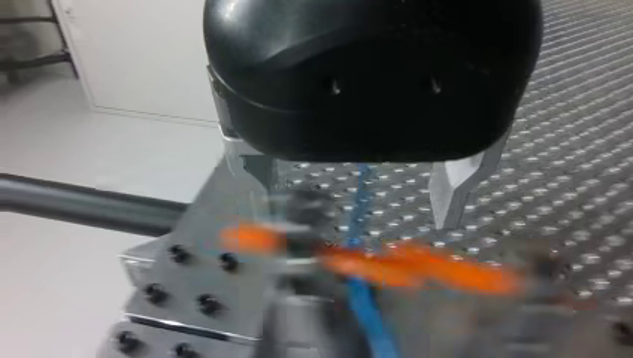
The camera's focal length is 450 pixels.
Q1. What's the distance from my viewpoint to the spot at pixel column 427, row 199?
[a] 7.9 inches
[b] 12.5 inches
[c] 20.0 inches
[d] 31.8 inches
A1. [b]

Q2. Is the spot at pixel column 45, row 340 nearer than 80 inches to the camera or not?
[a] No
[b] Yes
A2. [b]

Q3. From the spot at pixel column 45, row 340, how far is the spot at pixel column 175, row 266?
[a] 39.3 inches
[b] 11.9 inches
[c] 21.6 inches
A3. [a]

